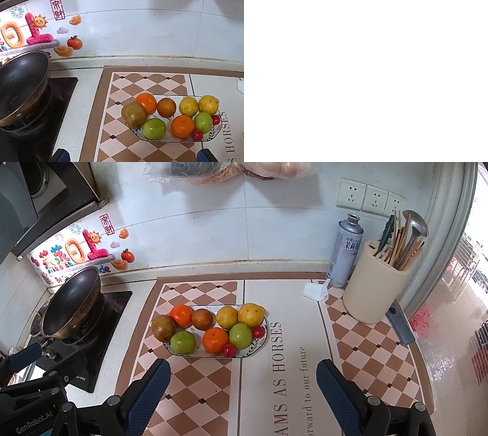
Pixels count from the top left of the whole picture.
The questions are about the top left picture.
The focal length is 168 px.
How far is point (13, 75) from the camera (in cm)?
51.4
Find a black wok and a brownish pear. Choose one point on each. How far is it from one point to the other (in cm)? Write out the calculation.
Black wok: pixel (15, 88), depth ≈ 51.5 cm
Brownish pear: pixel (133, 114), depth ≈ 40.2 cm
Difference across the image ≈ 45.0 cm
Depth difference = 51.5 − 40.2 = 11.3 cm
Straight-line distance = √(difference across the image² + depth difference²) = √(45.0² + 11.3²) = 46.4 cm
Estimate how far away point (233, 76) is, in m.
0.59
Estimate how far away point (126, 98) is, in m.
0.55
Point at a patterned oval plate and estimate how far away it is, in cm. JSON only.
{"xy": [211, 134], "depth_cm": 42.7}
